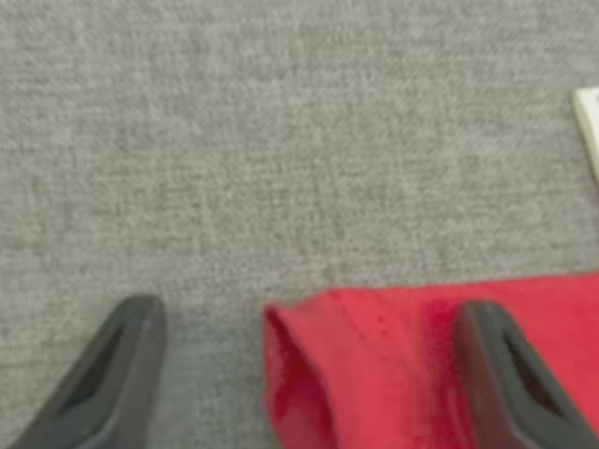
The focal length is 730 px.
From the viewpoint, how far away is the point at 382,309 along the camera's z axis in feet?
0.332

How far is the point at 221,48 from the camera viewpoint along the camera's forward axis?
0.111 metres

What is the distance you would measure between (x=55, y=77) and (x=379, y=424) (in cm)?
6.6

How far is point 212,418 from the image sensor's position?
95 mm

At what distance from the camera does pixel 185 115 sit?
10.6cm

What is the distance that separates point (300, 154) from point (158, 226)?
2.4 centimetres

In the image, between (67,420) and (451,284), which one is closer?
(67,420)

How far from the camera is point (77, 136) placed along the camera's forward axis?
4.03 inches

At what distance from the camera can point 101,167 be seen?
0.334 feet

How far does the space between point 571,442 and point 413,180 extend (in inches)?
1.84

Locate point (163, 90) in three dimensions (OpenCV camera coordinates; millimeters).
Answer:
(-20, -20, 107)

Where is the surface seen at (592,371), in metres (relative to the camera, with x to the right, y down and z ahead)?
(0.042, 0.021, 0.103)

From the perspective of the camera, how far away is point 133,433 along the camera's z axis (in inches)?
3.34

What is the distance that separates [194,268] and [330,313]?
20mm

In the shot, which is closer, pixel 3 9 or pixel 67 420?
pixel 67 420

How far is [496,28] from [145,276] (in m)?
0.070

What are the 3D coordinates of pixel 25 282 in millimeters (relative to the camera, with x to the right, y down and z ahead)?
(-36, 8, 95)

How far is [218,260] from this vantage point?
0.101m

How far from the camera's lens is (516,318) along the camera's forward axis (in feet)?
0.340
